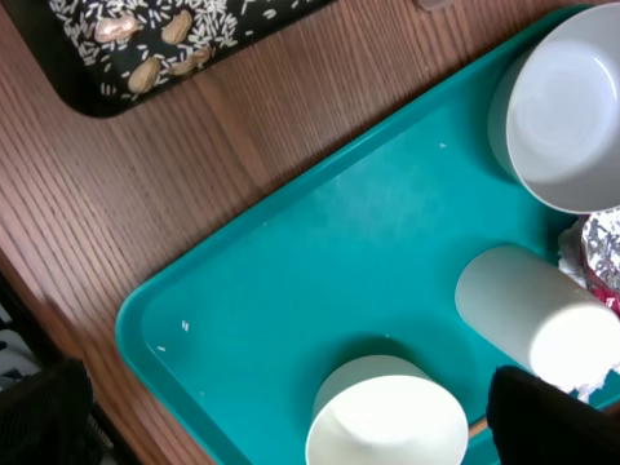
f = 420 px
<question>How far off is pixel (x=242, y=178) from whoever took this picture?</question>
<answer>~11.5 inches</answer>
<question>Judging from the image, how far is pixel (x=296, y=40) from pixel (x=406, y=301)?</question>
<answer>~8.0 inches</answer>
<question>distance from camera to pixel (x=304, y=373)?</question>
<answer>~13.2 inches</answer>
